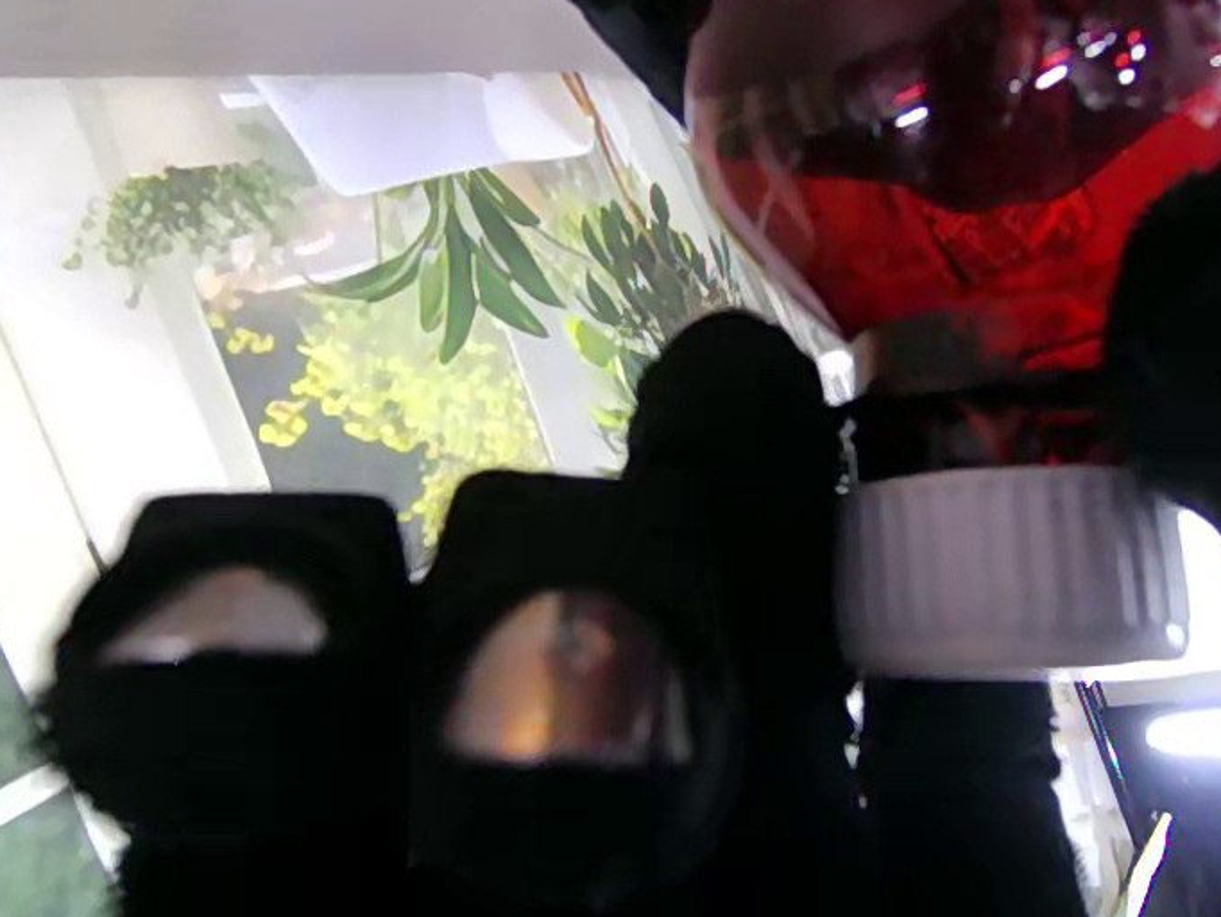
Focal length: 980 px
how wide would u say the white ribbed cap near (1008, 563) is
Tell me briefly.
Edge to edge, the white ribbed cap near (1008, 563) spans 1.6 cm.
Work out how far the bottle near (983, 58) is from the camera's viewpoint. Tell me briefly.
Seen from the camera, the bottle near (983, 58) lies at a depth of 8.2 cm.
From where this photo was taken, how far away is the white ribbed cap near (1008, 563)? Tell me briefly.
In this image, the depth of the white ribbed cap near (1008, 563) is roughly 7.7 cm.
